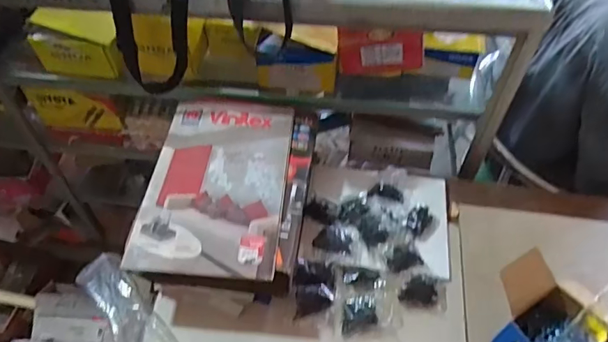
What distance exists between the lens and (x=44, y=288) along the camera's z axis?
1393 mm

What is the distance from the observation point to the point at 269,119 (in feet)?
2.716

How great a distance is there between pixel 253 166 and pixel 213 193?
0.080 m

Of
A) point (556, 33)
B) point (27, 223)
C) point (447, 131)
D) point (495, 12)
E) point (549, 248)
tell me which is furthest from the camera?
point (27, 223)

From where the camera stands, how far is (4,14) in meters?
0.925

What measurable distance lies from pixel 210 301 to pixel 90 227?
2.829ft

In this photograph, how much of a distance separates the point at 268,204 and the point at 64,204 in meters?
0.873

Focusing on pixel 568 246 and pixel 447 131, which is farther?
pixel 447 131

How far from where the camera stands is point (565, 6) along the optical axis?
897mm

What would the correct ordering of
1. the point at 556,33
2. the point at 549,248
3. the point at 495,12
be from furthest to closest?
the point at 556,33 > the point at 549,248 > the point at 495,12

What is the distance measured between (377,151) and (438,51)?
241 millimetres

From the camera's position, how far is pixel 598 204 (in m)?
0.906

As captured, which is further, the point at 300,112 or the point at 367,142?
the point at 367,142

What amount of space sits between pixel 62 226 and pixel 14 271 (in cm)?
33.0

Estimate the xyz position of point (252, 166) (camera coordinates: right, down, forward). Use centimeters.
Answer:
(-8.3, -0.7, 75.7)

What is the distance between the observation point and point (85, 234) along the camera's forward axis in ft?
4.568

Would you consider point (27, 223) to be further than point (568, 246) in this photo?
Yes

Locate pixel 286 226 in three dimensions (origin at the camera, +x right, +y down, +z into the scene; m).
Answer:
(-0.025, 0.081, 0.688)

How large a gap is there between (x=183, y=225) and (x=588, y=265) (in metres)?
0.638

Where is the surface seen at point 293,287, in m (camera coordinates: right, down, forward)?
(-0.017, 0.181, 0.729)

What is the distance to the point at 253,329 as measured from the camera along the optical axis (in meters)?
0.684

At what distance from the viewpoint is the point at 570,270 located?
73.7 cm

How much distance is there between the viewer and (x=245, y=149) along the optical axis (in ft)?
2.552
